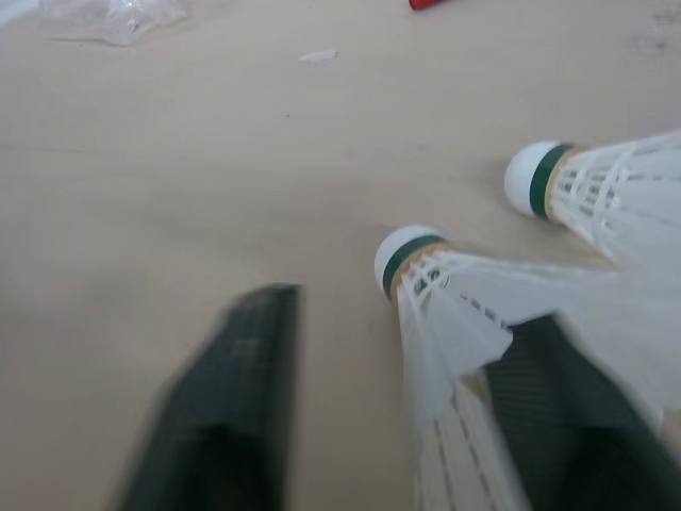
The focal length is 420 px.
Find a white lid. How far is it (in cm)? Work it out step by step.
Location: (521, 169)
Endpoints: (514, 206), (537, 143)
Size in pixels = √((537 - 514)² + (206 - 143)²) = 67 px
True size ≈ 2.3 cm
Distance = focal length × true size / size in pixels = 420 × 2.3 / 67 = 14.4 cm
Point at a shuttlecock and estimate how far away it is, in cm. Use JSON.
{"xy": [615, 194], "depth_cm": 11.8}
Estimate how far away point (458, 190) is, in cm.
16.5
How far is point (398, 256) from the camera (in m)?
0.12
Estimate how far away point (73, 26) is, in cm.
44.3
